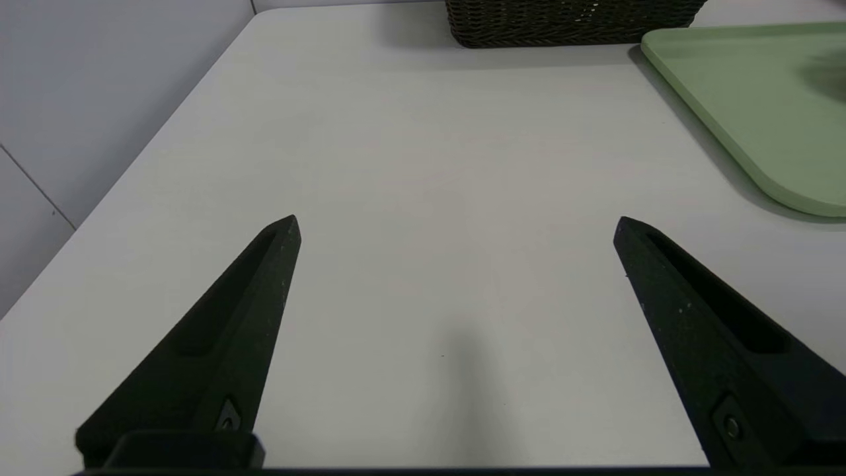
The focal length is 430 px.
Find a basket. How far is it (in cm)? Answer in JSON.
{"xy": [492, 24], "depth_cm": 41.9}
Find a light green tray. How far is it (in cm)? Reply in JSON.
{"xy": [756, 77], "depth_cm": 36.4}
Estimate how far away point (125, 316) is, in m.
0.22
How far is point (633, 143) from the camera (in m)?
0.31
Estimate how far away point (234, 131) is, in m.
0.35
